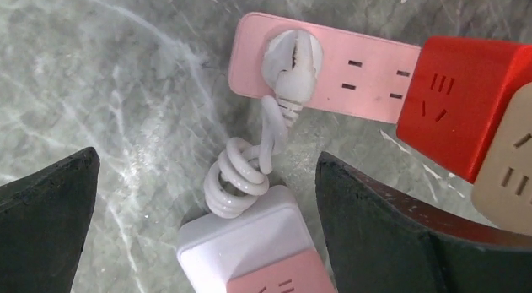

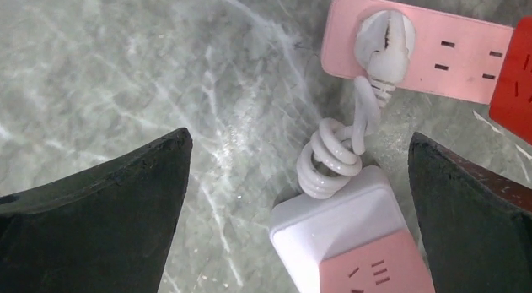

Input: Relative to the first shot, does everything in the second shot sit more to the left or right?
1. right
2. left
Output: 1. right
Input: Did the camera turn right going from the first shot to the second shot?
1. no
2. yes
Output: 1. no
